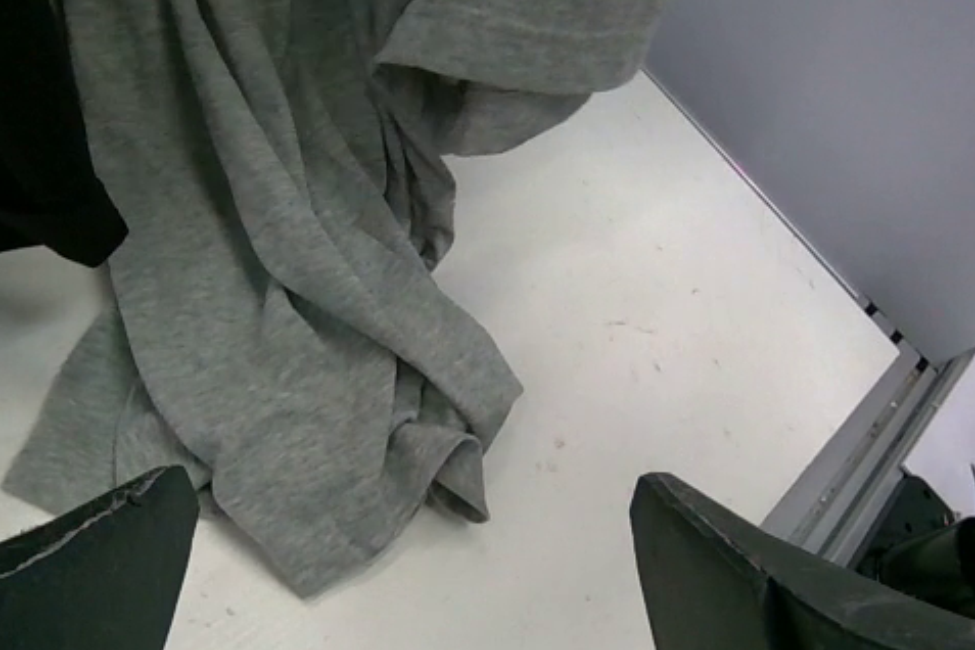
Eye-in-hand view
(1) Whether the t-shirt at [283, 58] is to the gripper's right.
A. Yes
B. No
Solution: B
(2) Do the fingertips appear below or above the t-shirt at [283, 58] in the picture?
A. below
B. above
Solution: A
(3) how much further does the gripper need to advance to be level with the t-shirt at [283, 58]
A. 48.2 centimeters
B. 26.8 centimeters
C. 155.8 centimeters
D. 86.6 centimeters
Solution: B
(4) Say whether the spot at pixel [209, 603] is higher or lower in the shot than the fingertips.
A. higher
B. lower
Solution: B
